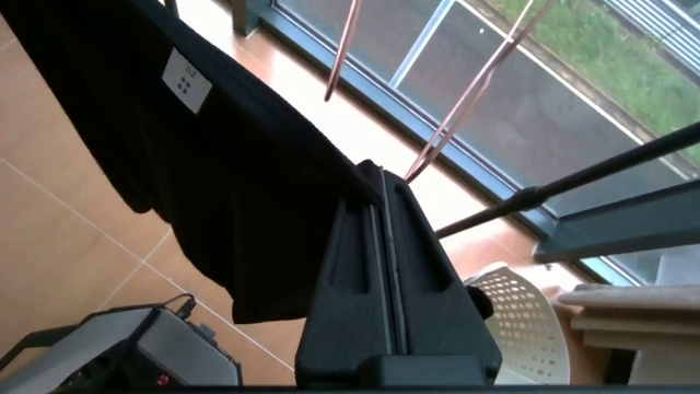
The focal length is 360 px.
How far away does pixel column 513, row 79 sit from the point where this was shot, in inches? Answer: Roughly 42.8 in.
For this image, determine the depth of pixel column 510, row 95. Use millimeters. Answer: Estimated at 1142 mm.
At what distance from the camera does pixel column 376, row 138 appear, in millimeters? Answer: Around 1397 mm.
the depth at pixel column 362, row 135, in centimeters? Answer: About 138.5 cm from the camera.
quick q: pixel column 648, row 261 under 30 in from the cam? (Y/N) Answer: N
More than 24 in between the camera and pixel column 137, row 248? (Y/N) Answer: Y
